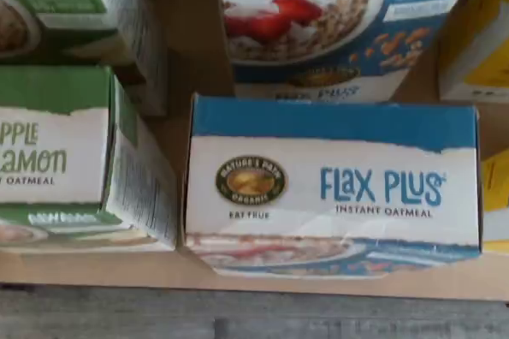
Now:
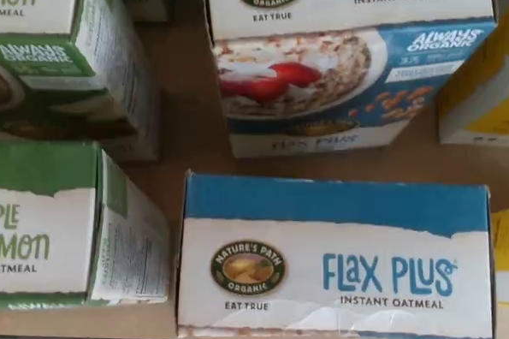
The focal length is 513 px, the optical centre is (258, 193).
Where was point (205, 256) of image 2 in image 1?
[211, 171]
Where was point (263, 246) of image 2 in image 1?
[265, 161]
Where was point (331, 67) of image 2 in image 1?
[331, 1]
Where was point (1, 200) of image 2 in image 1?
[21, 119]
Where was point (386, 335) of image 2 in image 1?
[378, 241]
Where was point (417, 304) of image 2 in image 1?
[408, 213]
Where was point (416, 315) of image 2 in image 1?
[406, 223]
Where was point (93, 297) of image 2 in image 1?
[107, 209]
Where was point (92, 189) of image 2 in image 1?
[106, 109]
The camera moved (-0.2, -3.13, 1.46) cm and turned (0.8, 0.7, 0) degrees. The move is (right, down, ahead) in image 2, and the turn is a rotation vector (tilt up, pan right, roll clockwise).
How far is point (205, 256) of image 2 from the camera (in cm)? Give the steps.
Same point in image 1: (211, 171)
Lens distortion: small
With the camera's turn undone = (211, 171) rotated by (-0.8, -0.7, 0) degrees = (205, 178)
Disparity in y = 178 - 256 = -78 px
Pixels from centre = 178 - 193 = -15 px
Depth = (focal length · move down - pixels from centre · move ahead) / disparity = (513 · (-3.13) - (-15) · 1.46) / (-78) = (-1605.69 - (-21.9)) / (-78) = -1583.79 / (-78) = 20.3 cm
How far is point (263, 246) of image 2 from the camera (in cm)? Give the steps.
Same point in image 1: (265, 161)
Lens distortion: small
With the camera's turn undone = (265, 161) rotated by (-0.8, -0.7, 0) degrees = (259, 168)
Disparity in y = 168 - 246 = -78 px
Pixels from centre = 168 - 193 = -25 px
Depth = (focal length · move down - pixels from centre · move ahead) / disparity = (513 · (-3.13) - (-25) · 1.46) / (-78) = (-1605.69 - (-36.5)) / (-78) = -1569.19 / (-78) = 20.1 cm
